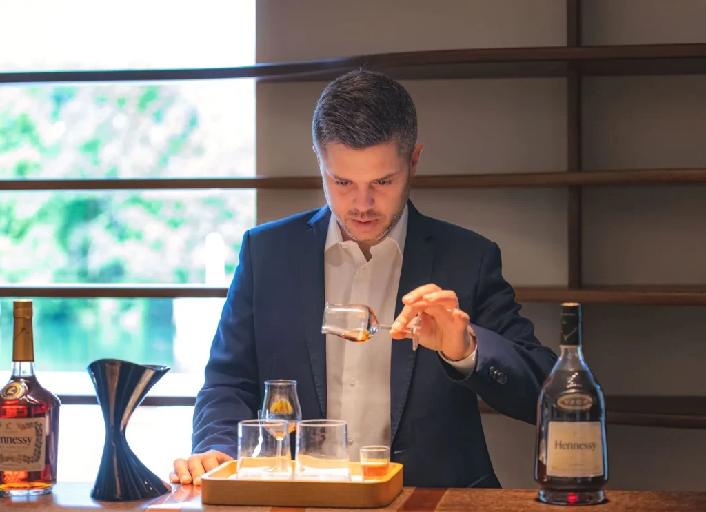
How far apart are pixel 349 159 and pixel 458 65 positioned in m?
1.25

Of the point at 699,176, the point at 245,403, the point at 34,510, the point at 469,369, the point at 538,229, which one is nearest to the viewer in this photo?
the point at 34,510

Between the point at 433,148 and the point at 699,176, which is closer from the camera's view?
the point at 699,176

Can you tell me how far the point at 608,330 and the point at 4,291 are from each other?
228 cm

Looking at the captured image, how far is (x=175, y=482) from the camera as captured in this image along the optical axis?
1550 millimetres

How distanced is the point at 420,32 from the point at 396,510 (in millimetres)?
2294

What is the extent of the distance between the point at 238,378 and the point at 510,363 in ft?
2.27

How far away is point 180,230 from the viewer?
3.43m

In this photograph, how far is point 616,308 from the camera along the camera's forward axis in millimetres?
3100

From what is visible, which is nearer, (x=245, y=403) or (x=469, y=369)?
(x=469, y=369)

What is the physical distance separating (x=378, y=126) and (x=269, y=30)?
167 cm

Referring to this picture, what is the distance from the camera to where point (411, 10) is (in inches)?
127

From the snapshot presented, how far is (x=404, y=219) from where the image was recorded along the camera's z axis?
83.7 inches

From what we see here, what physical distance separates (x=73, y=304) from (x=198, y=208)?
632mm

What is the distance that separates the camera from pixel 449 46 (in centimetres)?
321

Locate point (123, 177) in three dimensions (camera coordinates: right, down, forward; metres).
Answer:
(-0.89, -0.30, 3.31)

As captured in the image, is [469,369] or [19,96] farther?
[19,96]

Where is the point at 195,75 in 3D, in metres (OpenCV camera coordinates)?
(-0.59, -0.68, 3.24)

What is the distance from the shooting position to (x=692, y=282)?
121 inches

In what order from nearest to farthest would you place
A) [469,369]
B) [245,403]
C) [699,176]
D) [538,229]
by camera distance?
1. [469,369]
2. [245,403]
3. [699,176]
4. [538,229]

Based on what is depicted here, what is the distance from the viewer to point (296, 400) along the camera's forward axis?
1468mm

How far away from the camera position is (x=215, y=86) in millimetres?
3430

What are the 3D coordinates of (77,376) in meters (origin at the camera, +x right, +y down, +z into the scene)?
(-1.10, 0.48, 3.44)
